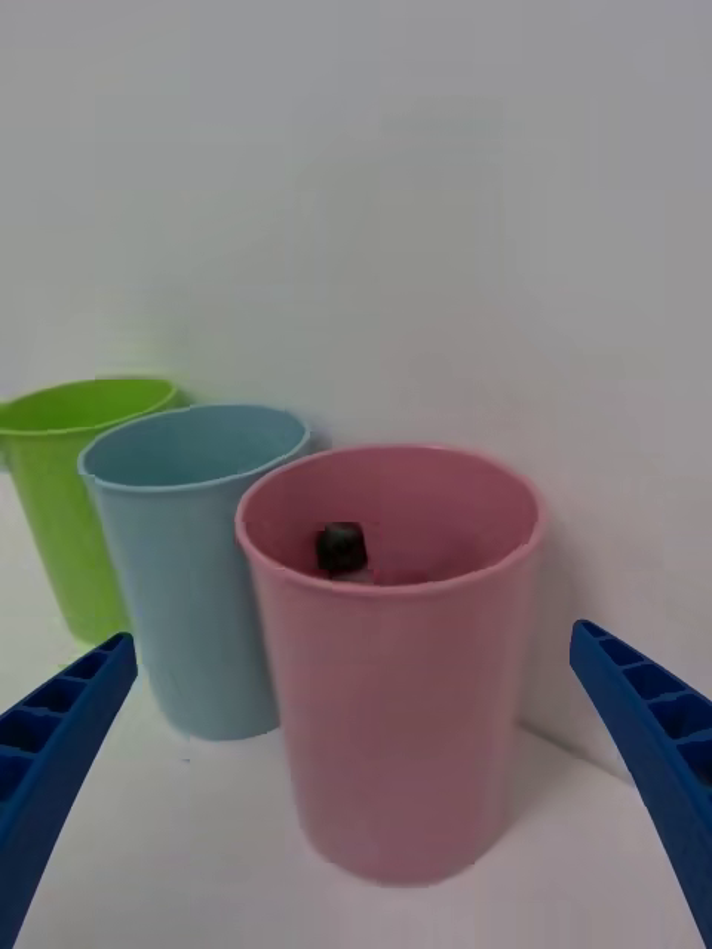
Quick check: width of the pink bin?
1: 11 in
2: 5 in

2: 5 in

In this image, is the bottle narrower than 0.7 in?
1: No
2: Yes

1: No

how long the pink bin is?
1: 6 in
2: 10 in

2: 10 in

